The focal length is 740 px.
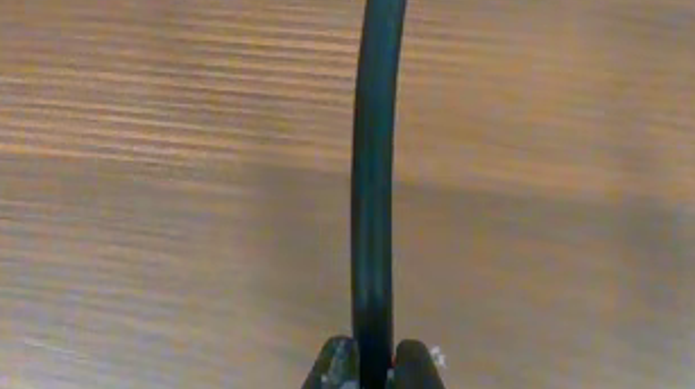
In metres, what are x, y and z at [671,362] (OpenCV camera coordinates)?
(0.065, 0.034, 0.148)

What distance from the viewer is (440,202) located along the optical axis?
0.15m

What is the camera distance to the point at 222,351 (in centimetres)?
15.8

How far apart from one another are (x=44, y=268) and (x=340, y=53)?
78mm

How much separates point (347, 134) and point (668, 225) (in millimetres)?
67

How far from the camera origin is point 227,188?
0.509 feet

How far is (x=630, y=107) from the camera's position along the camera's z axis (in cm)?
14.4

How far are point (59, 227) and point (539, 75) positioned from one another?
0.10 meters

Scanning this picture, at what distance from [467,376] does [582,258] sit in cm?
3.4

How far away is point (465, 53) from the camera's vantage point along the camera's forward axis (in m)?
0.15

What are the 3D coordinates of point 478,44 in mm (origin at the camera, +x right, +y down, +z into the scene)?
(27, -31, 146)

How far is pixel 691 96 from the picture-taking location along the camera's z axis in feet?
0.47

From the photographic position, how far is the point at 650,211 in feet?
0.48

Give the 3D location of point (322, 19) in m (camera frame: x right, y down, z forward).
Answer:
(-0.005, -0.036, 0.150)

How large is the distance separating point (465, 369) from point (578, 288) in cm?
2.8

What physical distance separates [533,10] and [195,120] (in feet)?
0.24

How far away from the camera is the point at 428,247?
151 millimetres

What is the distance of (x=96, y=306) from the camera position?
0.16m
